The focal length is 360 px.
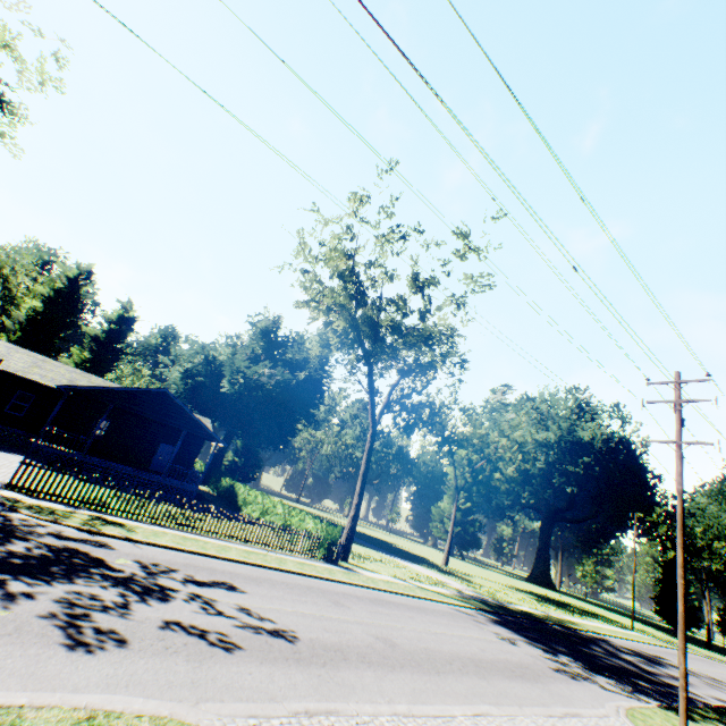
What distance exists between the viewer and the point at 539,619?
23.7 metres

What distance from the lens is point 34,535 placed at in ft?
31.6

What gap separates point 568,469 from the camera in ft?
184

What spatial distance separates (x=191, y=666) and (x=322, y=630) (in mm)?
4509

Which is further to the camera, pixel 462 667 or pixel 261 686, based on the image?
pixel 462 667

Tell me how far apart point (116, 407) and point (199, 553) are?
60.6 ft

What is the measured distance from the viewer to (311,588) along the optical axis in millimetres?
13609

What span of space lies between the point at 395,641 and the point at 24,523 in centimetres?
1121

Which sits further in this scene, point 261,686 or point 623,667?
point 623,667

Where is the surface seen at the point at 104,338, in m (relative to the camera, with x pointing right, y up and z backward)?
(-42.55, 4.02, -59.84)

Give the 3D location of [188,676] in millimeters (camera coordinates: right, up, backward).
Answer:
(-2781, -5009, -5797)

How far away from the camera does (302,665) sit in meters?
7.38

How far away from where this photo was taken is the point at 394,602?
51.2ft

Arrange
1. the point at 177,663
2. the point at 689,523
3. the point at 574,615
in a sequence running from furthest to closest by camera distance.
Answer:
the point at 689,523 → the point at 574,615 → the point at 177,663

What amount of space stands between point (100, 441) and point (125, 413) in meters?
3.00

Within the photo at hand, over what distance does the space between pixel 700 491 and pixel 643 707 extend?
195 feet

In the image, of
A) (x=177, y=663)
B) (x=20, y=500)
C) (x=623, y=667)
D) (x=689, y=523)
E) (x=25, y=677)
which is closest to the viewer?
(x=25, y=677)

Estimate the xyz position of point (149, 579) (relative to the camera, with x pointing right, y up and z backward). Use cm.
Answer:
(-549, -554, -931)

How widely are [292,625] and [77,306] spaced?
6324cm

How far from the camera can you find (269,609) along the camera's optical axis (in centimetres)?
991

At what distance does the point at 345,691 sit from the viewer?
6.88 m

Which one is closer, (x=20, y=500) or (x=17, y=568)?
(x=17, y=568)

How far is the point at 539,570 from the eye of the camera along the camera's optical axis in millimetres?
66188
